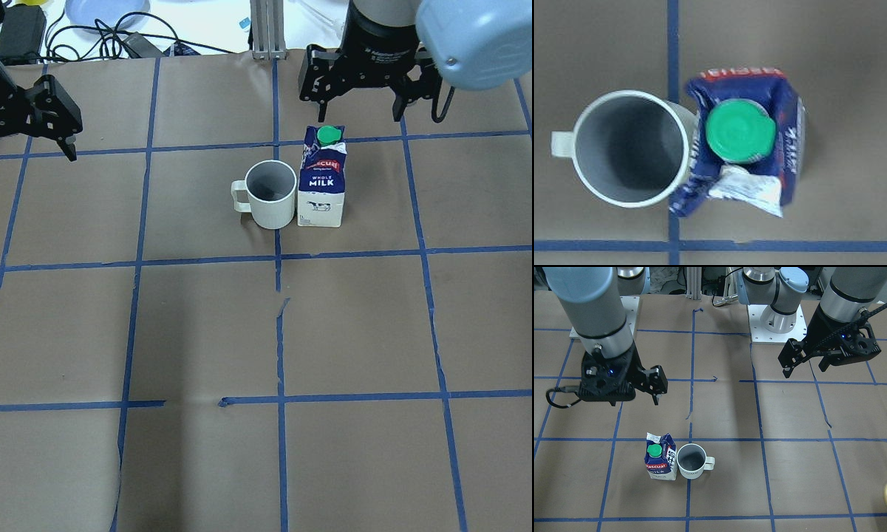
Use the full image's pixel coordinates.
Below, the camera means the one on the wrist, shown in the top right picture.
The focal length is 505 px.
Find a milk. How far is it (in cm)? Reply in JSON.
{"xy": [741, 140], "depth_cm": 25.0}
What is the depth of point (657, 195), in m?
0.39
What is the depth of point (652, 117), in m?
0.45
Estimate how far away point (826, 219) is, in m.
0.45
